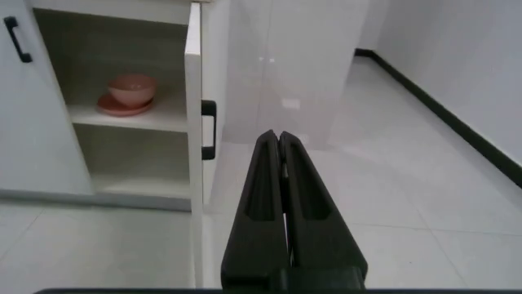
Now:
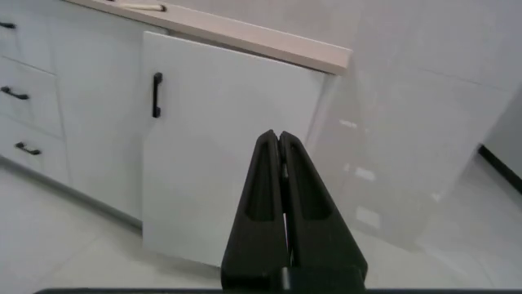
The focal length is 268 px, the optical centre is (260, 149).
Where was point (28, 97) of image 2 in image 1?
out of view
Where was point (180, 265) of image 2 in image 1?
[126, 220]
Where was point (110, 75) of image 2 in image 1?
out of view
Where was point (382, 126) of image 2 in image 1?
[279, 51]
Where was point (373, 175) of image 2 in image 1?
[282, 97]
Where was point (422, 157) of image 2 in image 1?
[317, 71]
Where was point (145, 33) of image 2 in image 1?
out of view
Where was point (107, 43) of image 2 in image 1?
out of view
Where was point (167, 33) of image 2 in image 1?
out of view
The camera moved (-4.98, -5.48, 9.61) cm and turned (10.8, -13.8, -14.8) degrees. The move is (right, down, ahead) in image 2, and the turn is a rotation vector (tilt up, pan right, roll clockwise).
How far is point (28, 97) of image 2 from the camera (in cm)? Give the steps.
Same point in image 1: out of view, so can't triangulate
Estimated depth ≈ 87.5 cm
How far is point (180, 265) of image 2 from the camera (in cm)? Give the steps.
Same point in image 1: (126, 220)
Lens distortion: small
With the camera's turn undone = (126, 220) rotated by (-10.8, 13.8, 14.8) degrees = (175, 239)
Shift in y = 239 - 265 = -26 px
Pixels from centre = 239 - 149 = 90 px
Depth = (focal length × move down - pixels from centre × move ahead) / shift = (268 × (-5.48) - 90 × 9.61) / (-26) = (-1468.64 - 864.9) / (-26) = -2333.54 / (-26) = 89.8 cm
